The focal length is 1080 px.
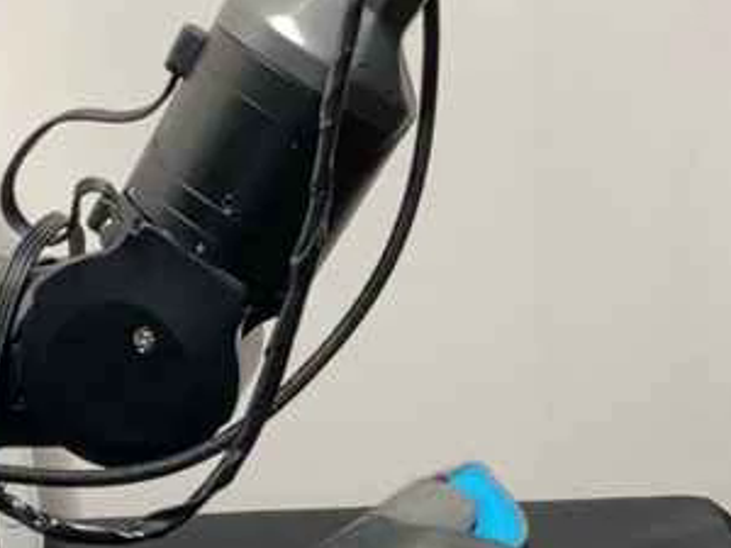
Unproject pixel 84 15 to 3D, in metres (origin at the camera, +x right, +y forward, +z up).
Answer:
(-0.173, 0.686, 0.157)

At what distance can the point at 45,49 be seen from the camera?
0.687 metres

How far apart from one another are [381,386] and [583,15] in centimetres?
27.0

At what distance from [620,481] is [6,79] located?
493mm

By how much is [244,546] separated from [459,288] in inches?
8.80

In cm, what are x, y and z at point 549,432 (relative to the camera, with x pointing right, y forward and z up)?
(12.9, 76.1, -11.1)

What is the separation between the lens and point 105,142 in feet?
2.341

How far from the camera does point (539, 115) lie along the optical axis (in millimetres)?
721

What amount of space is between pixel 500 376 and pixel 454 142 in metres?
0.162

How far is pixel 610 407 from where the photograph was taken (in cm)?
76.4

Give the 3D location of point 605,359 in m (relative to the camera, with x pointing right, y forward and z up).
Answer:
(0.165, 0.757, -0.060)

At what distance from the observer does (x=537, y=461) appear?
2.499 feet

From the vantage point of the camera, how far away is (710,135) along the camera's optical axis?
739mm

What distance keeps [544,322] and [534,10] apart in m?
0.200

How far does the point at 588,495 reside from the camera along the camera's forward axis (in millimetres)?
773

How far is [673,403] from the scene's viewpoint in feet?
2.525

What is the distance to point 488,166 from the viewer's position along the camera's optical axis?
723 mm

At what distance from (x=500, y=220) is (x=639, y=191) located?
93 millimetres
